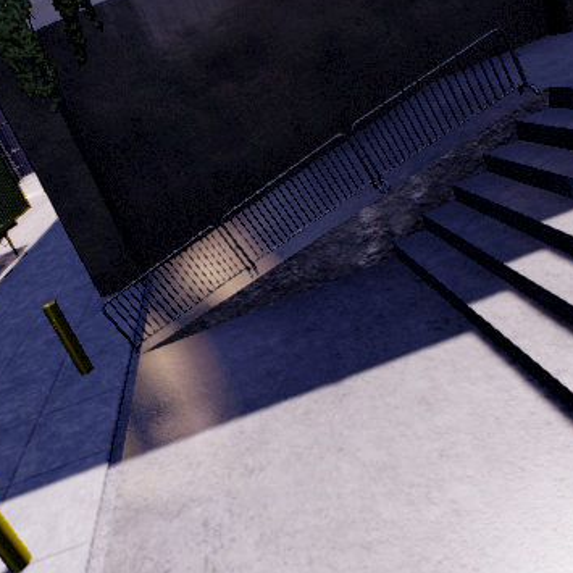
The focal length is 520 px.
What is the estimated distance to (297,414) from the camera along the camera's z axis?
17.3 feet

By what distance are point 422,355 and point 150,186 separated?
6.65 metres

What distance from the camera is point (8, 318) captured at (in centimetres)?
1105

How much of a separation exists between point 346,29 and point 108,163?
16.9 feet

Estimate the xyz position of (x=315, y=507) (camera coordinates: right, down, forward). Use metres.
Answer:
(0.21, 1.75, 4.23)

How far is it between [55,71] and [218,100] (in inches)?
116

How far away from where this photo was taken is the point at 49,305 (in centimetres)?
696

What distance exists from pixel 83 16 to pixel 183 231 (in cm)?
432

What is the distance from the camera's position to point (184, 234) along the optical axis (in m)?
10.5

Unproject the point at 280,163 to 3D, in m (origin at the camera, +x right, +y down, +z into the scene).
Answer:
(-0.17, -2.48, 10.29)

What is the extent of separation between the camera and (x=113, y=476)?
5.30 meters

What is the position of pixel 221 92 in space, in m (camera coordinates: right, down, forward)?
(-1.26, -3.69, 9.57)

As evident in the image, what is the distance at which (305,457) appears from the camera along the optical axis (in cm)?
473

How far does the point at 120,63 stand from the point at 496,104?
6352 mm

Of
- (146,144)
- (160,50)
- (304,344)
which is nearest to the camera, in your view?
(304,344)

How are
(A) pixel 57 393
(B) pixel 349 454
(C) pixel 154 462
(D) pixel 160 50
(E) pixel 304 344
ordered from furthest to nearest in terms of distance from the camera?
(D) pixel 160 50, (A) pixel 57 393, (E) pixel 304 344, (C) pixel 154 462, (B) pixel 349 454

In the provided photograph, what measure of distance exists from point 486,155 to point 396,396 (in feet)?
12.7

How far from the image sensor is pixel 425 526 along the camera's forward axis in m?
3.82

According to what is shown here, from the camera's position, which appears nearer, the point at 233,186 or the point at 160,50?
the point at 160,50

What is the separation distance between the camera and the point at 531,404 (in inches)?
177

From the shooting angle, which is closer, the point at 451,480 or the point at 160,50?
the point at 451,480

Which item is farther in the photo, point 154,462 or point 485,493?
point 154,462

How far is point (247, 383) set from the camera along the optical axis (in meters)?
6.02
